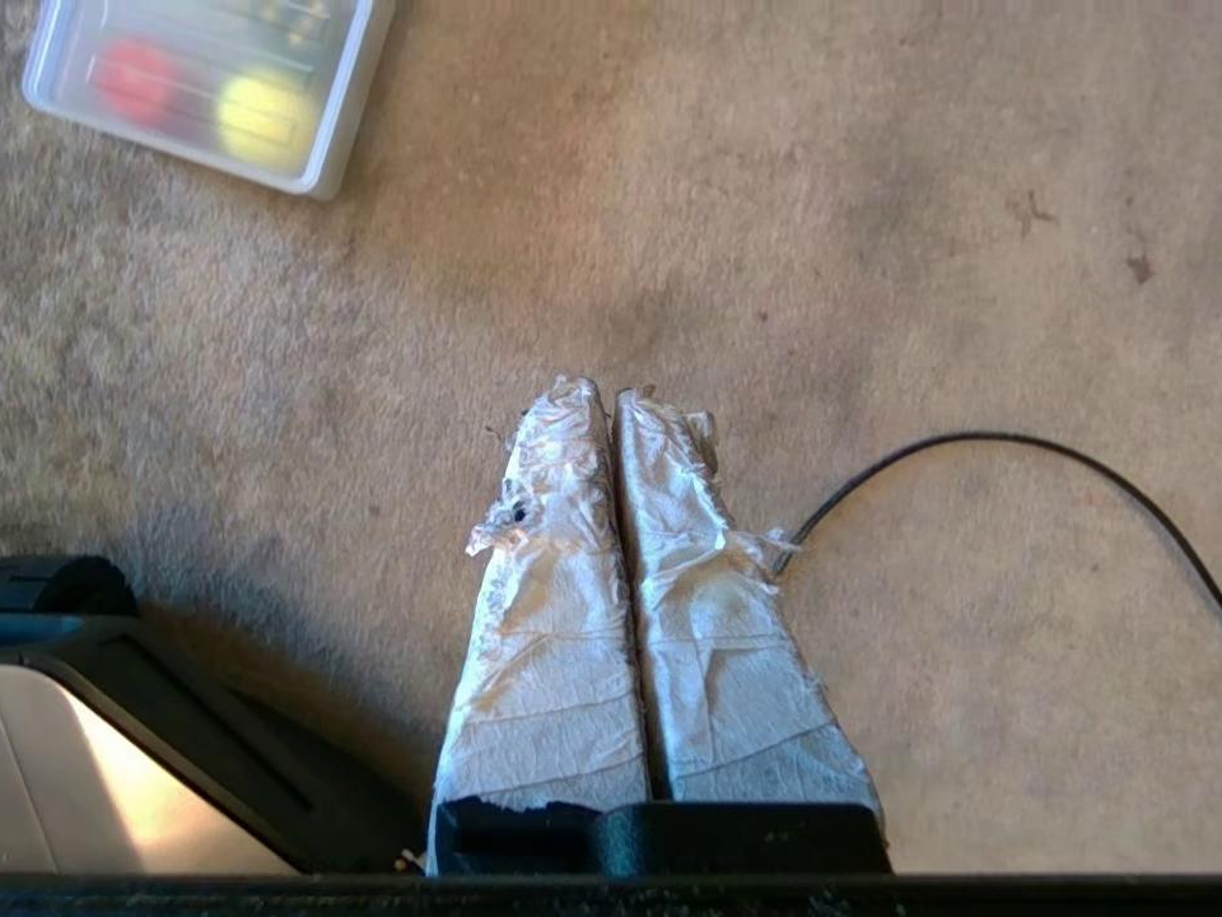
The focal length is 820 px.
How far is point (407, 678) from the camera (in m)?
0.578
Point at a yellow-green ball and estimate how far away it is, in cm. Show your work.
Location: (264, 112)
Edge pixels: (216, 104), (313, 134)
Span in the image = √((313 - 216)² + (134 - 104)²) = 102 px
Physical span ≈ 6.3 cm
Distance = focal length · physical span / span in the image = 820 · 6.3 / 102 = 50.6 cm
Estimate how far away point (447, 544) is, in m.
0.570
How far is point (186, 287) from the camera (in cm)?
56.0
